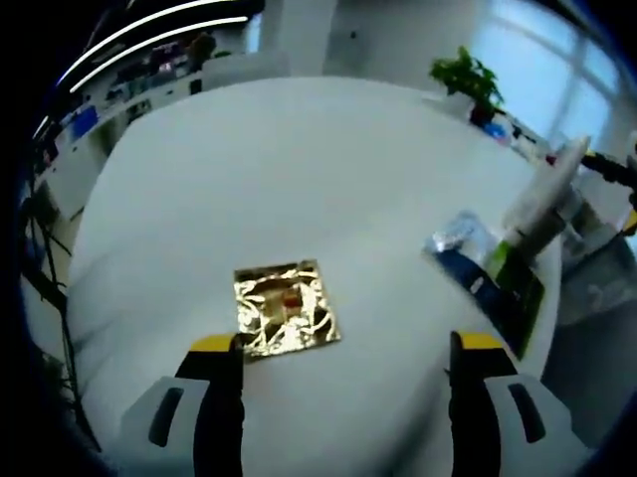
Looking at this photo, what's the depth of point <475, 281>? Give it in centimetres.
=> 16.4 cm
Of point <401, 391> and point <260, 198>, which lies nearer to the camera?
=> point <401, 391>
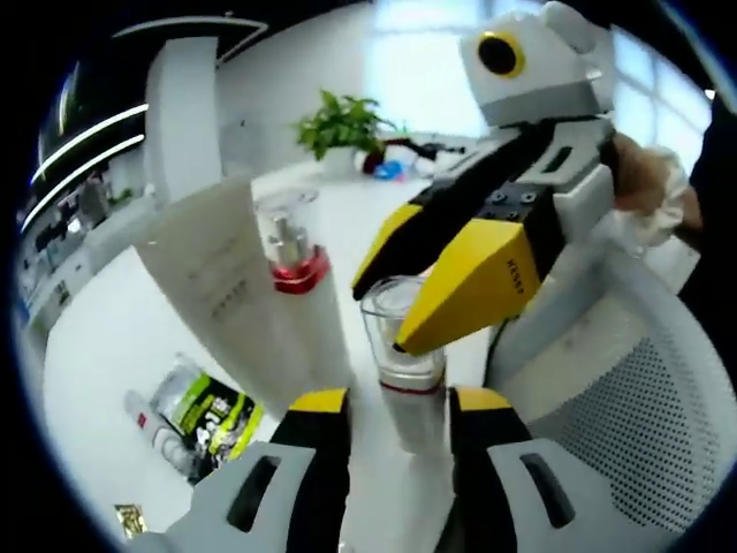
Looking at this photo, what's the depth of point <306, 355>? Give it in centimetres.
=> 14.1 cm
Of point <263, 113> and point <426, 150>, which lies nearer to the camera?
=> point <426, 150>
